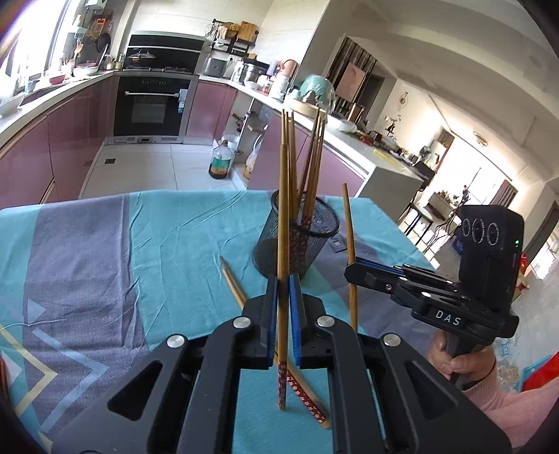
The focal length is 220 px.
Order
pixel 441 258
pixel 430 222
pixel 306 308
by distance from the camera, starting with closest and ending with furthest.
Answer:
pixel 306 308
pixel 430 222
pixel 441 258

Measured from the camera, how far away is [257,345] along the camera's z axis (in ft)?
0.219

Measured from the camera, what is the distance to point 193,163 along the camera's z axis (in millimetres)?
1824

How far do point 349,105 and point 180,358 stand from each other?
13.858 feet

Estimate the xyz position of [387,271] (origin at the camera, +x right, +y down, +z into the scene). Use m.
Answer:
(0.086, 0.037, 0.157)

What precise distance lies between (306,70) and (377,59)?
2877mm

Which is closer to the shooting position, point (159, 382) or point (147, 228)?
point (159, 382)

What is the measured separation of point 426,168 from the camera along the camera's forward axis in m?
2.614

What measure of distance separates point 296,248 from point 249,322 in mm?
164

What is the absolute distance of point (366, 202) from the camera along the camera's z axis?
1.956 feet

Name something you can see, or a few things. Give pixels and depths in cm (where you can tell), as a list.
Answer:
- bamboo chopstick [283, 210]
- bottle [219, 164]: 169.6 cm
- oven [150, 105]: 158.0 cm

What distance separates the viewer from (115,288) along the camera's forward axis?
0.173 meters

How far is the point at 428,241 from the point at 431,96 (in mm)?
3117

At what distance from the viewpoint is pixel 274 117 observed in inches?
48.88

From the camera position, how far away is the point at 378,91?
11.471 feet

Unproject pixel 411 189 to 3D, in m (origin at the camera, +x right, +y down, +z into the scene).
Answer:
(0.707, -0.200, 1.008)

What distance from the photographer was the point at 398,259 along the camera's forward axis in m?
0.422

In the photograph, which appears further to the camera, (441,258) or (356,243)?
(441,258)
